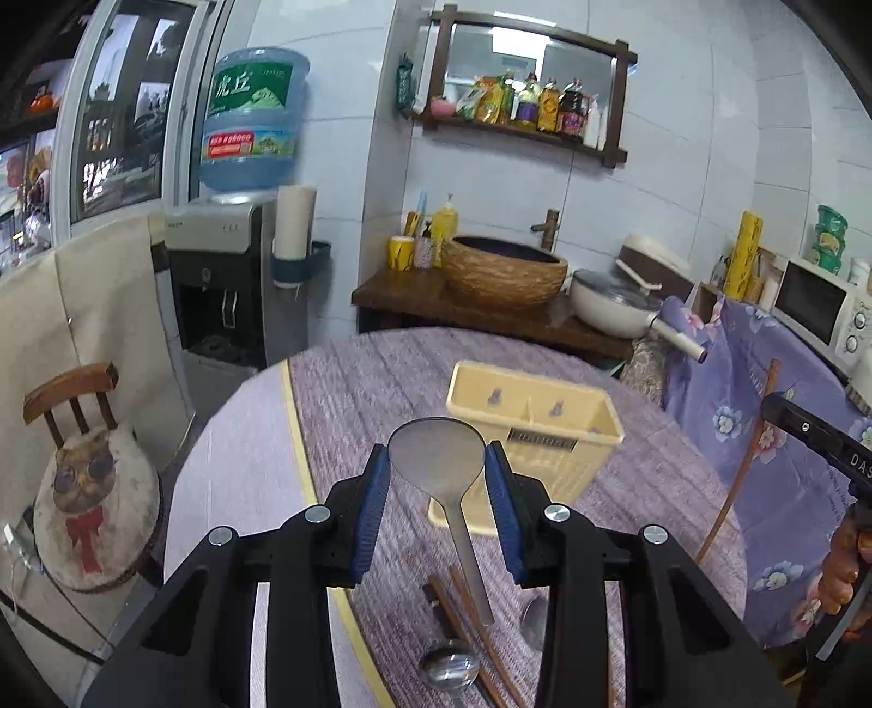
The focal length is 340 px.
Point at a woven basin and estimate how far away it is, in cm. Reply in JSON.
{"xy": [495, 271], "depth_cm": 81.5}
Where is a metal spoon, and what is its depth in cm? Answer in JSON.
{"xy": [422, 441], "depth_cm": 13.8}
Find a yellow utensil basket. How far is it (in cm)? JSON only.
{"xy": [558, 431], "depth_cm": 22.8}
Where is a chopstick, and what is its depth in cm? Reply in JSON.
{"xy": [449, 623], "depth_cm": 22.0}
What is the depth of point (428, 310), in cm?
85.7
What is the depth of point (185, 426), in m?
0.848
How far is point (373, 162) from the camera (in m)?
0.776
